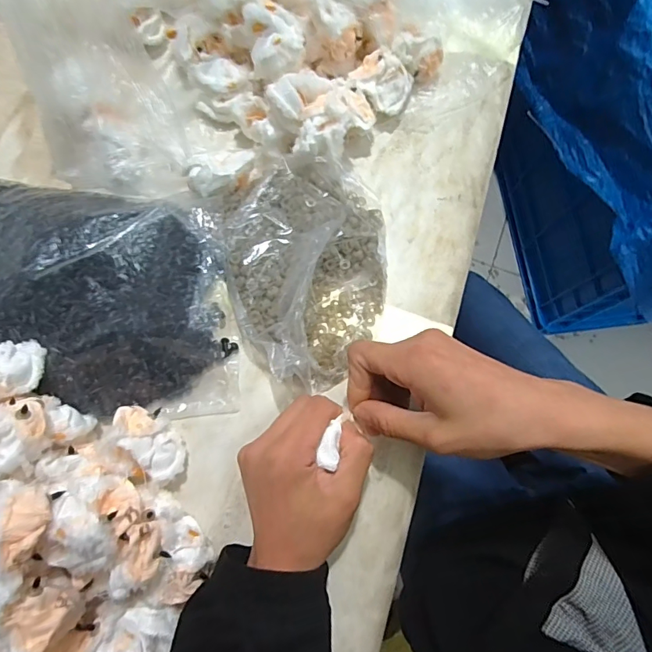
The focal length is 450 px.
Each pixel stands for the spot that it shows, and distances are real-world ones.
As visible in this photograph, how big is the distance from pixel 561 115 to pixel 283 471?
899 mm

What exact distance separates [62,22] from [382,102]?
0.258 m

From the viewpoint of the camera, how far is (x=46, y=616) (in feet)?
0.878

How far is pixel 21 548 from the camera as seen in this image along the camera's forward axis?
256 millimetres

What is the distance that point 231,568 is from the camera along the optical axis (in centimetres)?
28.6

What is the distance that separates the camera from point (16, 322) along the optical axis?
335 millimetres

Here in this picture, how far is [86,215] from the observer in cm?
35.6

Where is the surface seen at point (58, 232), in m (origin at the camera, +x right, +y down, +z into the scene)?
(-0.208, -0.073, 0.349)

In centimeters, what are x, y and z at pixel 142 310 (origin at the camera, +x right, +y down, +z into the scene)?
(-14.4, -1.2, 35.0)

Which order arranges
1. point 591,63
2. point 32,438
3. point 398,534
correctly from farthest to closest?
point 591,63
point 398,534
point 32,438

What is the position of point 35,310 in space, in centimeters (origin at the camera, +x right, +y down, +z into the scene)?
(-21.9, -1.2, 33.7)

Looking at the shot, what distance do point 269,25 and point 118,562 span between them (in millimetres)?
418

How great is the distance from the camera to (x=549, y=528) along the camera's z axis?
1.322 ft

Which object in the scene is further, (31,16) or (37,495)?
(31,16)

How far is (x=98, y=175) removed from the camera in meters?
0.364

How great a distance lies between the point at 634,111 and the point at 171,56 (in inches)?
26.81

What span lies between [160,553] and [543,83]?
3.412ft

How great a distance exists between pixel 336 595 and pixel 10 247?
1.181ft

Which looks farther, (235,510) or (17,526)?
(235,510)

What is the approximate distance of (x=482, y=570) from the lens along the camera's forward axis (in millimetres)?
410

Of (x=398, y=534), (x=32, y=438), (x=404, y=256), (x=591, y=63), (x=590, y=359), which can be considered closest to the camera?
(x=32, y=438)

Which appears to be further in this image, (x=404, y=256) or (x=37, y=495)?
(x=404, y=256)

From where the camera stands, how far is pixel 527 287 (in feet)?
3.609
